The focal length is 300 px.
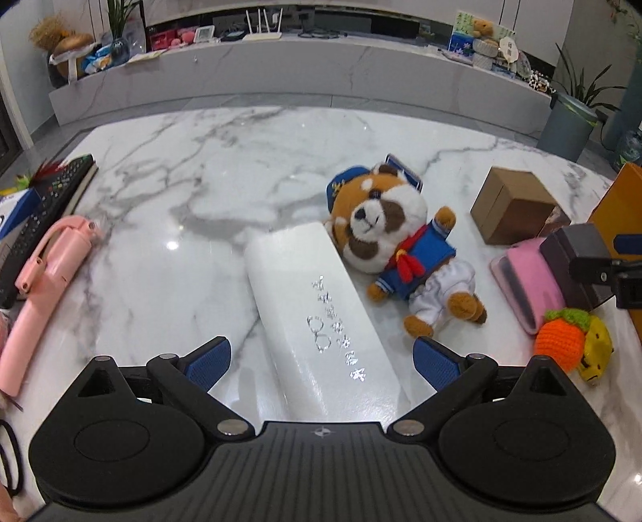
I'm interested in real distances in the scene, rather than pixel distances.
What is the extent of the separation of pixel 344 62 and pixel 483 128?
2.655ft

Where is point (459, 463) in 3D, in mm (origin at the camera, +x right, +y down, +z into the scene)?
(26, 37, 43)

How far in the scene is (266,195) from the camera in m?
0.269

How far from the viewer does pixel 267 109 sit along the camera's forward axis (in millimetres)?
387

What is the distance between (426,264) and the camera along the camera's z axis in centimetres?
17.1

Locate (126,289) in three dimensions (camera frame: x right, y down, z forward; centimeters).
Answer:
(-15.6, 1.7, 20.2)

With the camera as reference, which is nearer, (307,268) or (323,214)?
(307,268)

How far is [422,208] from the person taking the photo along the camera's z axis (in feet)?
0.592

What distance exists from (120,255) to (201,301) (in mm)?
100

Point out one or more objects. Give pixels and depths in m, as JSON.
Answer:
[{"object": "marble table", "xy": [192, 209], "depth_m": 0.256}, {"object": "long white box", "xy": [316, 309], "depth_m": 0.169}]

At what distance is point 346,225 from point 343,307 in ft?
0.180

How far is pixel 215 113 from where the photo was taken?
380 mm

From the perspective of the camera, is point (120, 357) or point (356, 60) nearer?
point (120, 357)

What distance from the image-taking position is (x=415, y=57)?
3.803 ft

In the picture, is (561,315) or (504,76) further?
(504,76)

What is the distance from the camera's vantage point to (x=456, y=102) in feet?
4.325

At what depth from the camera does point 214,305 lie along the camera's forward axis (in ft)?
0.657

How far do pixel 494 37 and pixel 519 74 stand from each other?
26.8 centimetres
